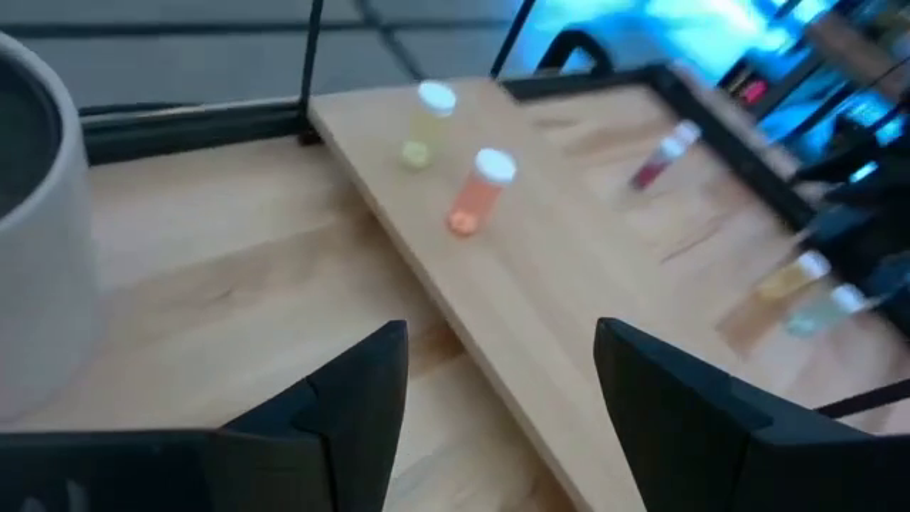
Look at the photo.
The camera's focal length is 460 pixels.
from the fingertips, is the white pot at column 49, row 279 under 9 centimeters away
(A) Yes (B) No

(B) No

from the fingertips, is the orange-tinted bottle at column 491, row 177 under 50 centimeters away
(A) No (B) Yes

(B) Yes

